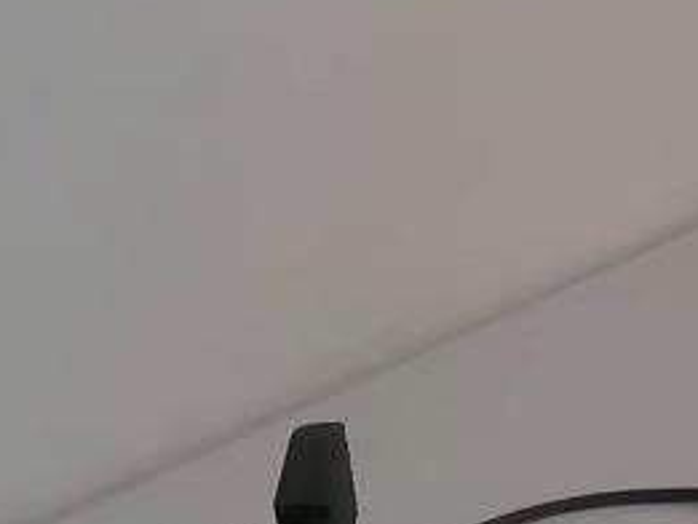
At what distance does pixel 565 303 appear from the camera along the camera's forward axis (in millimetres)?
512

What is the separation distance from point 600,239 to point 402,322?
11.6 cm

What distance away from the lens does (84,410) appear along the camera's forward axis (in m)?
0.449

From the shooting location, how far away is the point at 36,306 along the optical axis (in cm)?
43.0

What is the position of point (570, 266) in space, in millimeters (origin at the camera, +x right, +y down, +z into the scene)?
(112, 2, 526)

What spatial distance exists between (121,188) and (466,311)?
0.558ft

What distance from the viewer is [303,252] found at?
464 mm

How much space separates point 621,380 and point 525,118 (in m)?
0.131

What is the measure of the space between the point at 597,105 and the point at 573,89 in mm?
17

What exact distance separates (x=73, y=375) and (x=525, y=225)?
21.4 cm

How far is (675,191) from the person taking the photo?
53.6cm

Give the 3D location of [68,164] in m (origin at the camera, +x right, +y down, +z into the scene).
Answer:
(-0.101, -0.035, 0.419)

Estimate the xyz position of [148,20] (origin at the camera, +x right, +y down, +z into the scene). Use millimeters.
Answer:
(-71, -88, 414)

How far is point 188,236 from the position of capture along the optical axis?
1.452 feet

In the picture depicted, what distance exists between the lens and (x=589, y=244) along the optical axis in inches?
20.72

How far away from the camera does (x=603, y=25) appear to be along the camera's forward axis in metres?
0.490

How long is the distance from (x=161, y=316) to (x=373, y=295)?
9.3cm

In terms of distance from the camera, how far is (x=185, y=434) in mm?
469
